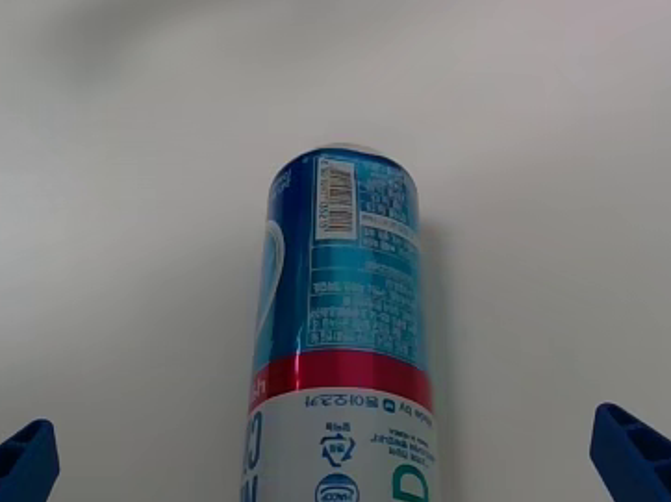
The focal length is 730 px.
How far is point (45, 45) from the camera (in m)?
0.380
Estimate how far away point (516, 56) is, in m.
0.339
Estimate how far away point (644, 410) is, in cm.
22.5
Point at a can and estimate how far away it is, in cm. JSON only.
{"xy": [338, 464], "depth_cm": 17.4}
